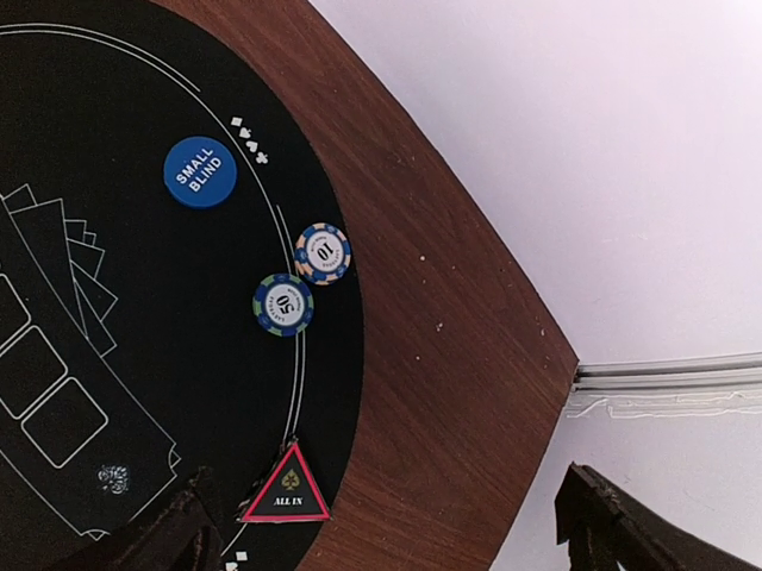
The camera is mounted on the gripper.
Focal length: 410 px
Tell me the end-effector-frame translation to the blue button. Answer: 12.0 centimeters to the left, then 6.2 centimeters up, then 17.6 centimeters forward
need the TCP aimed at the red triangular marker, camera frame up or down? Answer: Down
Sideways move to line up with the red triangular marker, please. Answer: 6.2 centimeters to the left
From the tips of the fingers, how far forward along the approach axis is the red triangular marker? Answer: 8.9 centimeters
